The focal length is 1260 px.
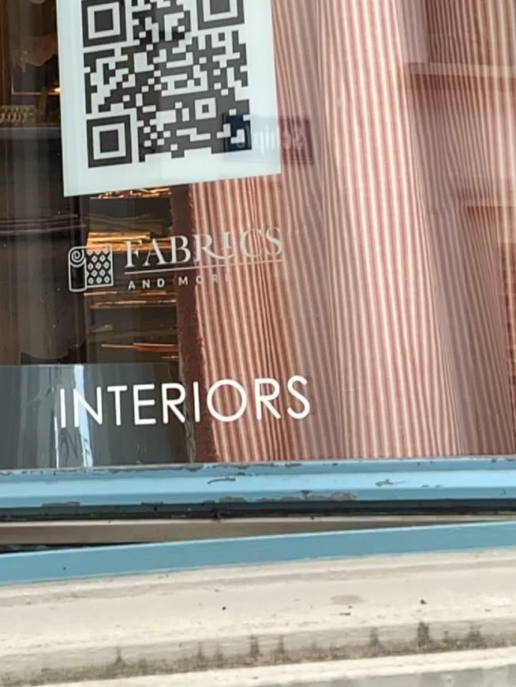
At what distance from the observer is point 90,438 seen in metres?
1.19

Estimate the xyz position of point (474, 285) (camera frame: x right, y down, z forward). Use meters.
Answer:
(0.20, -0.05, 1.17)

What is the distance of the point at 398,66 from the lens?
3.78ft

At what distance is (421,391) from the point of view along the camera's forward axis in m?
1.16

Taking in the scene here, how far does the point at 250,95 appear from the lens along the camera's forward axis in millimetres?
1083

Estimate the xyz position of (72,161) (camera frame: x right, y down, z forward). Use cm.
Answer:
(-17, -17, 114)

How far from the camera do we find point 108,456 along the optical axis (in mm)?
1192

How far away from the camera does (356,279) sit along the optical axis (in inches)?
46.5

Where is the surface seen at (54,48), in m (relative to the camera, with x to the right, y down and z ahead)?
(-0.19, -0.28, 1.16)

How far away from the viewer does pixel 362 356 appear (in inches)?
46.5

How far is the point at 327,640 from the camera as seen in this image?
722mm

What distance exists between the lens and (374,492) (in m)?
1.00

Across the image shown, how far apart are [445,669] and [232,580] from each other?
0.15m
